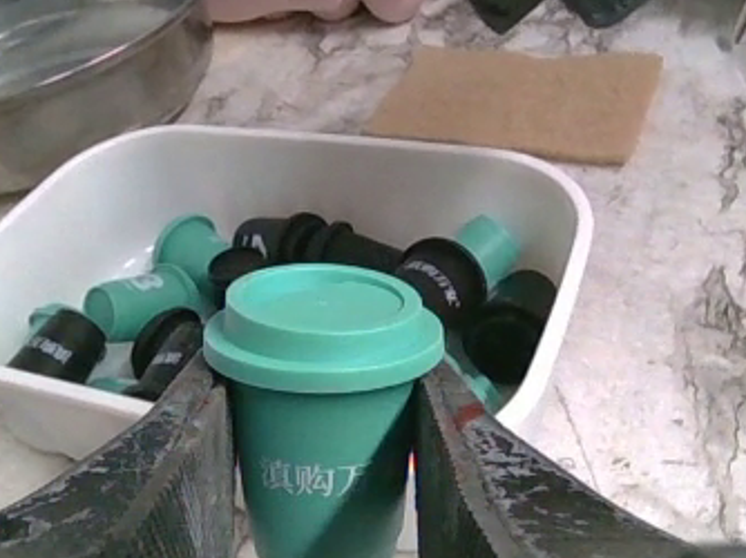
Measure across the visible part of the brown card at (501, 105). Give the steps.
True size ≈ 14.7 cm
Edges: (383, 102), (647, 110)
Apparent size = √((647 − 383)² + (110 − 102)²) = 264 px
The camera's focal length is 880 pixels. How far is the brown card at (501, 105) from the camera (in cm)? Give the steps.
Depth = focal length × true size / apparent size = 880 × 14.7 / 264 = 49.0 cm
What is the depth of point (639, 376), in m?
0.337
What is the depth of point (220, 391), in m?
0.122
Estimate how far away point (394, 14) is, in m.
0.603
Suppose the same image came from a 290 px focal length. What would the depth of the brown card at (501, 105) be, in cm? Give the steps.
Depth = focal length × true size / apparent size = 290 × 14.7 / 264 = 16.1 cm
